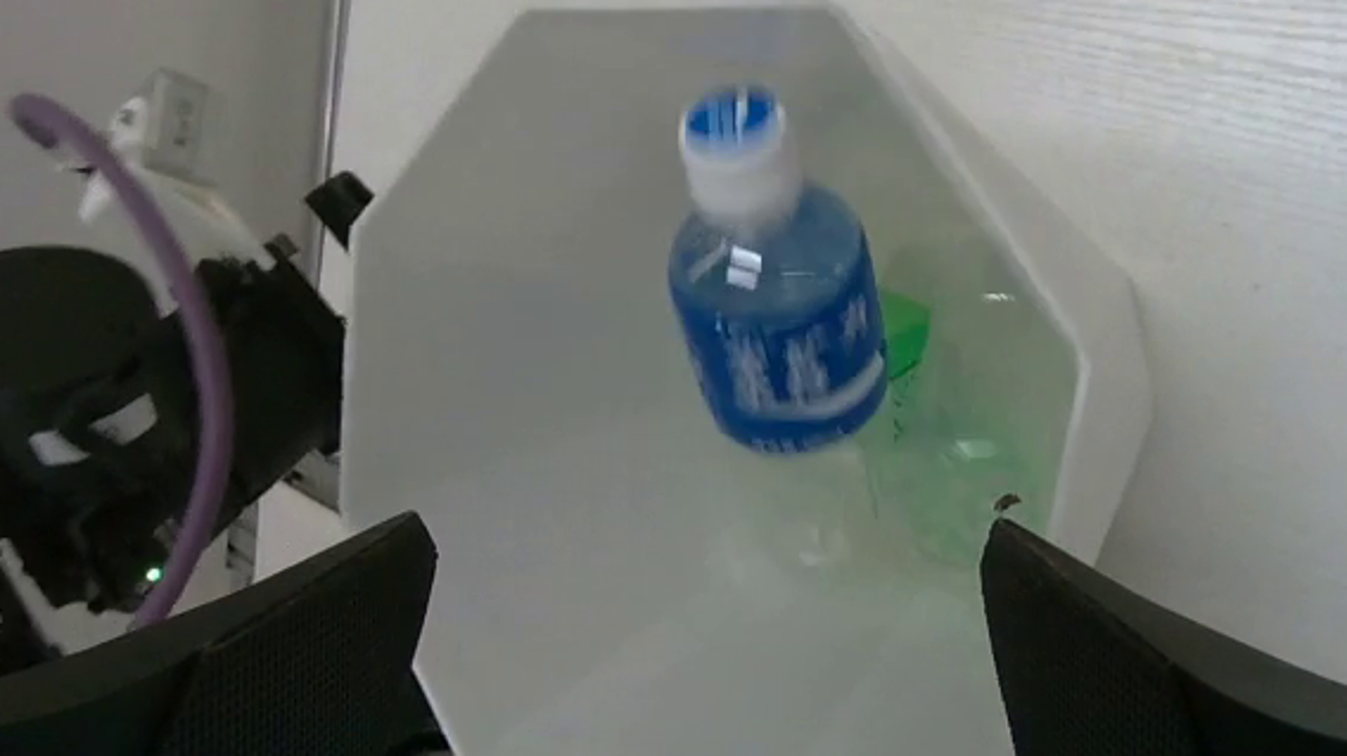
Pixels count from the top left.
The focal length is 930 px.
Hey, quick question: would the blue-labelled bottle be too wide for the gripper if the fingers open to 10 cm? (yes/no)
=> No.
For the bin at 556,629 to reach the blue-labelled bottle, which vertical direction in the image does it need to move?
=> up
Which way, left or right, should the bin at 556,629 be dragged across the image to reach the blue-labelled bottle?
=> right
